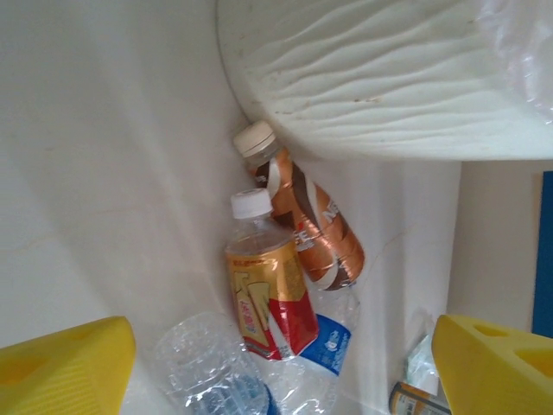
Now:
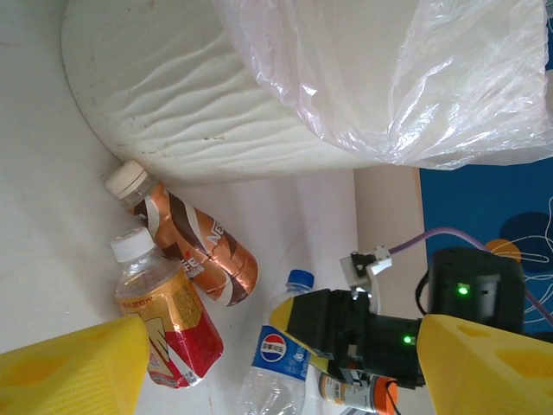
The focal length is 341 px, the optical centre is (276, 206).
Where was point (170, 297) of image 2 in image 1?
[281, 264]
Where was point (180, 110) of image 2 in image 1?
[337, 65]
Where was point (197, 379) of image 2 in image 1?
[290, 355]
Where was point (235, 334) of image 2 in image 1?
hidden
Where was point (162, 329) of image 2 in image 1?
[267, 295]
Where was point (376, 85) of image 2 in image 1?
out of view
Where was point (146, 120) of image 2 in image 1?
[293, 76]
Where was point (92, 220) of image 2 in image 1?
[216, 173]
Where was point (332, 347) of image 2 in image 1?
hidden
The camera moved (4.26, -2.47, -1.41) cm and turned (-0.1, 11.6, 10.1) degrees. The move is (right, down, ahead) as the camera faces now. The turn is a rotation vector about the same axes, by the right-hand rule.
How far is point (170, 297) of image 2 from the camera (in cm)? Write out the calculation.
In image 1: (281, 264)
Lens distortion: small
Without the rotation = (281, 264) rotated by (0.1, -11.6, -10.1) degrees = (222, 269)
Shift in x = 222 - 170 = 52 px
Pixels from centre = 222 - 276 = -54 px
Depth = (focal length × move right - pixels from centre × move ahead) / shift = (341 × 4.26 - (-54) × (-1.41)) / 52 = (1452.66 - 76.14) / 52 = 1376.52 / 52 = 26.5 cm
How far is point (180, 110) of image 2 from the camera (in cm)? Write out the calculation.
In image 1: (337, 65)
Lens distortion: small
Without the rotation = (337, 65) rotated by (0.1, -11.6, -10.1) degrees = (242, 63)
Shift in x = 242 - 180 = 62 px
Pixels from centre = 242 - 276 = -34 px
Depth = (focal length × move right - pixels from centre × move ahead) / shift = (341 × 4.26 - (-34) × (-1.41)) / 62 = (1452.66 - 47.94) / 62 = 1404.72 / 62 = 22.7 cm
